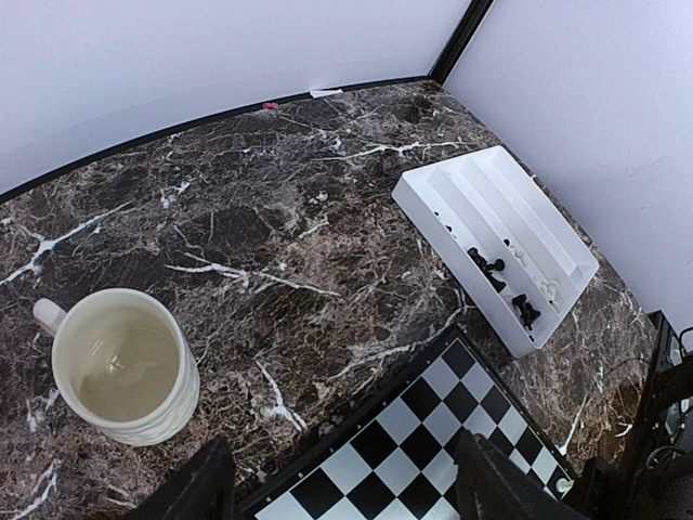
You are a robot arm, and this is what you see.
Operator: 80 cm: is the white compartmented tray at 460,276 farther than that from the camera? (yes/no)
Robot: no
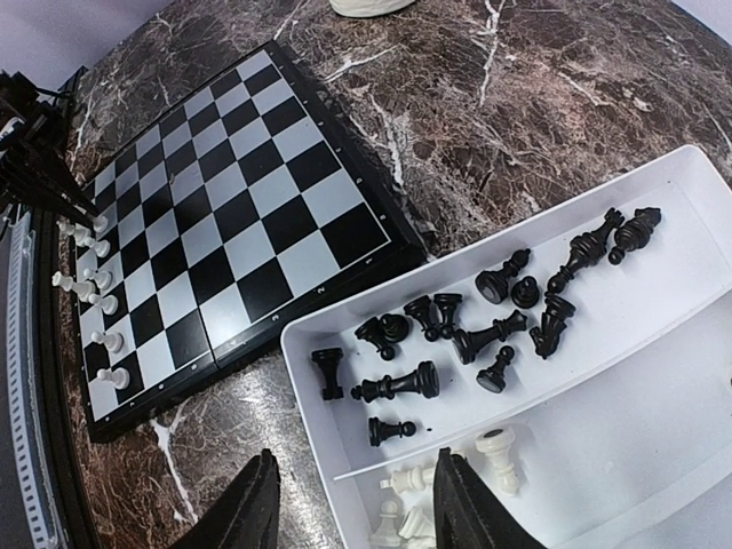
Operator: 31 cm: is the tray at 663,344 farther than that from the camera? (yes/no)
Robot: no
